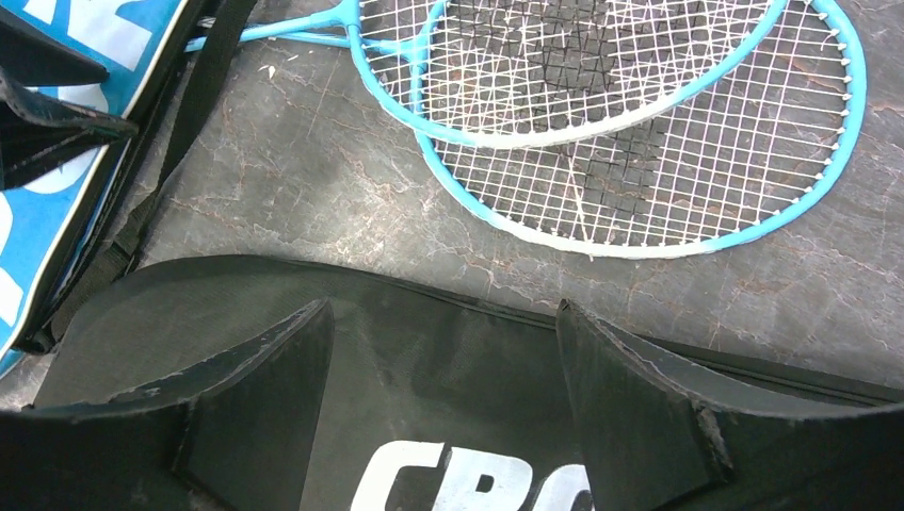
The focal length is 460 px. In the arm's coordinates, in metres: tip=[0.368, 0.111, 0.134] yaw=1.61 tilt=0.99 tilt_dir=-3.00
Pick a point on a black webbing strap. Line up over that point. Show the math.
Black webbing strap: pixel (114, 260)
Going straight down, the gripper lands at: (476, 306)
Offset right in the image ≈ -0.249 m
Offset up in the image ≈ 0.030 m
Image right, in the arm's axes = (cos(yaw), sin(yaw)) = (cos(1.61), sin(1.61)) = (-0.039, 0.999)
Image up, in the arm's axes = (-sin(yaw), cos(yaw)) = (-0.999, -0.039)
Move = offset right × image right + offset up × image up = -0.249 × (-0.039, 0.999) + 0.030 × (-0.999, -0.039) = (-0.020, -0.250) m
Target = tip + move = (0.368, 0.111) + (-0.020, -0.250) = (0.348, -0.139) m
Distance to move = √((-0.020)² + (-0.250)²) = 0.251 m
Lined up already (within 0.02 m)? 0.251 ≥ 0.02, so no
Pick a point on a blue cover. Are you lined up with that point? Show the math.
Blue cover: pixel (117, 31)
Going straight down, the gripper lands at: (476, 306)
Offset right in the image ≈ -0.235 m
Offset up in the image ≈ 0.178 m
Image right, in the arm's axes = (cos(yaw), sin(yaw)) = (cos(1.61), sin(1.61)) = (-0.039, 0.999)
Image up, in the arm's axes = (-sin(yaw), cos(yaw)) = (-0.999, -0.039)
Move = offset right × image right + offset up × image up = -0.235 × (-0.039, 0.999) + 0.178 × (-0.999, -0.039) = (-0.169, -0.242) m
Target = tip + move = (0.368, 0.111) + (-0.169, -0.242) = (0.199, -0.131) m
Distance to move = √((-0.169)² + (-0.242)²) = 0.295 m
Lined up (within 0.02 m)? 0.295 ≥ 0.02, so no
